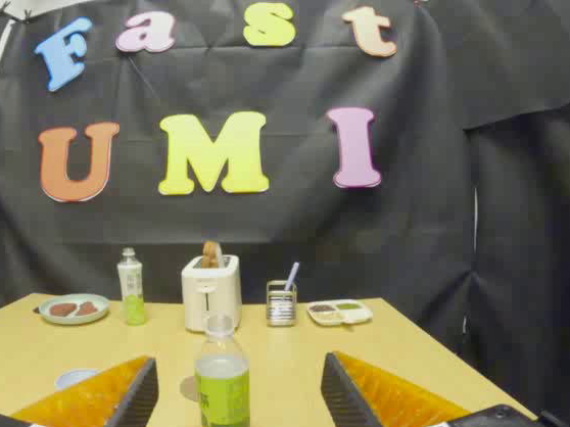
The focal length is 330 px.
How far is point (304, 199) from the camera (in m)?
1.006
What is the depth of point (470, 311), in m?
0.977
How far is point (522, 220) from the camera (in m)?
0.744
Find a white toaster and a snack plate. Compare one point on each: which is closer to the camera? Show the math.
White toaster: at (208, 285), depth ~ 71.4 cm
Snack plate: at (77, 298), depth ~ 87.6 cm
Compare the depths: 71.4 < 87.6
Closer to the camera: white toaster
